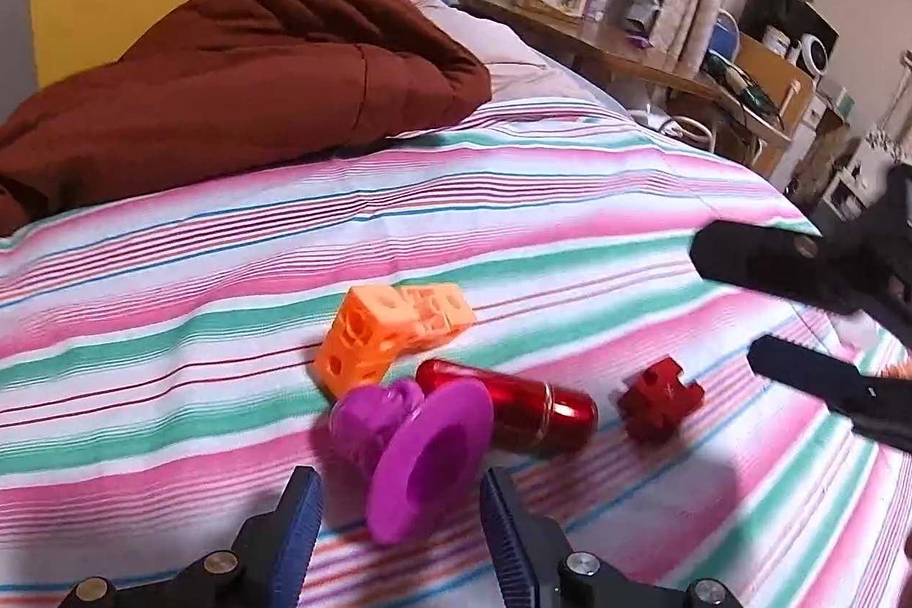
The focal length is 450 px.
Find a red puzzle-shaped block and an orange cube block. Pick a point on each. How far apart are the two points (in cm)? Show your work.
Red puzzle-shaped block: pixel (657, 397), depth: about 17.6 cm
Orange cube block: pixel (389, 324), depth: about 14.8 cm
Difference in the image plane: about 12.2 cm
Depth difference = 17.6 - 14.8 = 2.8 cm
Total distance = sqrt(difference in the image plane^2 + depth difference^2) = sqrt(12.2^2 + 2.8^2) = 12.5 cm
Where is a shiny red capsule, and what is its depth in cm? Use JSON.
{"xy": [519, 408], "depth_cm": 15.4}
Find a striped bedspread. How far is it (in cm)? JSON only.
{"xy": [120, 360], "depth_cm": 16.2}
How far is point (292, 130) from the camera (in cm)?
23.4
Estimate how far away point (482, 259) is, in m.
0.23
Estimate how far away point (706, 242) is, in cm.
9.9
